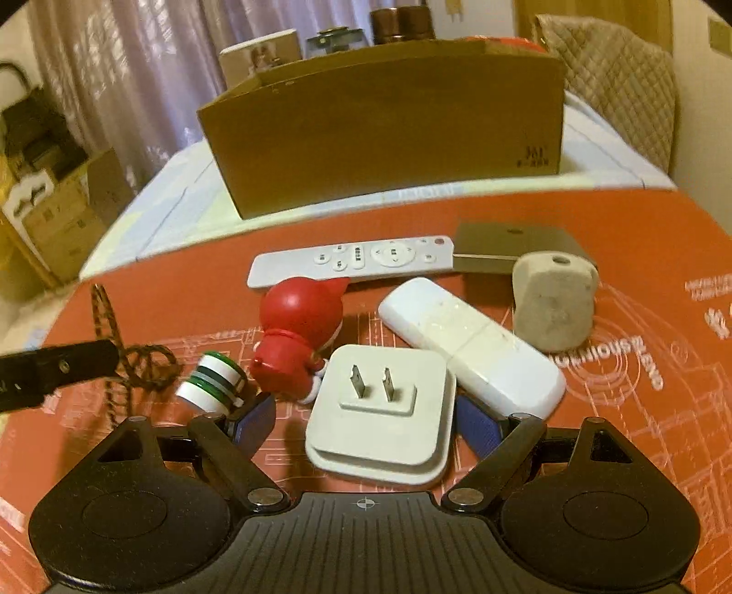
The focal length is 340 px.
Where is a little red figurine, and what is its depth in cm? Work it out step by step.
Position in the image: (297, 339)
Opposite edges: (261, 329), (329, 341)
Size in pixels = √((329 - 261)² + (341 - 329)²) = 69 px
Actual size ≈ 3.7 cm
Depth = focal length · actual size / size in pixels = 340 · 3.7 / 69 = 18.2 cm
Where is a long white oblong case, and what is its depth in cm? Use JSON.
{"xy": [471, 347], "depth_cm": 16.3}
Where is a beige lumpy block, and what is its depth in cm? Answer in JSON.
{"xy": [551, 306], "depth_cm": 15.0}
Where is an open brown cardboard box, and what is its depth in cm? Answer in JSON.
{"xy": [389, 123], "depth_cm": 25.6}
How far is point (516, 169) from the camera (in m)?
0.288
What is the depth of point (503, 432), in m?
0.091
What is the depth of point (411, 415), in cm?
13.2
